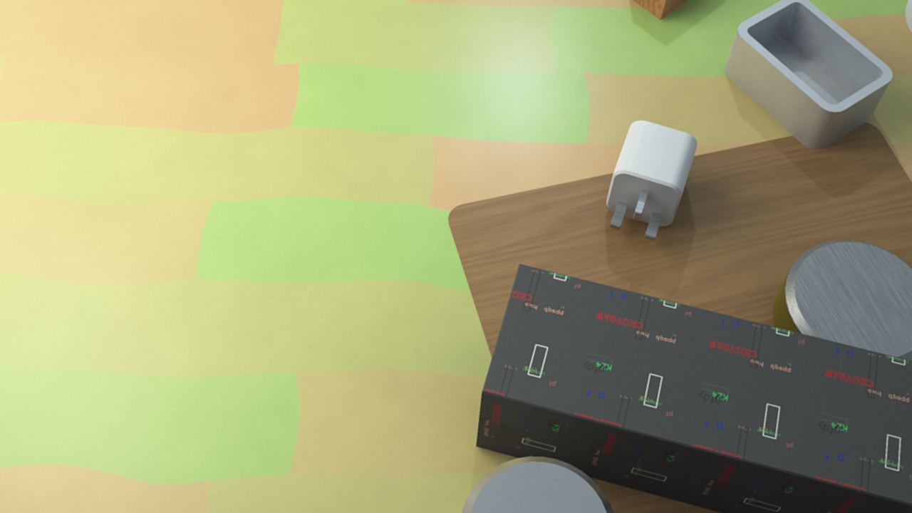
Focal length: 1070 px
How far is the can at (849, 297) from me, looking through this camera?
60.8 cm.
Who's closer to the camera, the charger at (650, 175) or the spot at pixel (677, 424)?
The spot at pixel (677, 424).
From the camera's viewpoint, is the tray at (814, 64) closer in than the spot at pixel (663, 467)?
No.
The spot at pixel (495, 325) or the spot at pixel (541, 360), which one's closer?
The spot at pixel (541, 360).
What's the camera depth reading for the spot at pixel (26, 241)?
65.6 cm.
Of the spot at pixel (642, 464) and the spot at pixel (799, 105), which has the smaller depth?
The spot at pixel (642, 464).
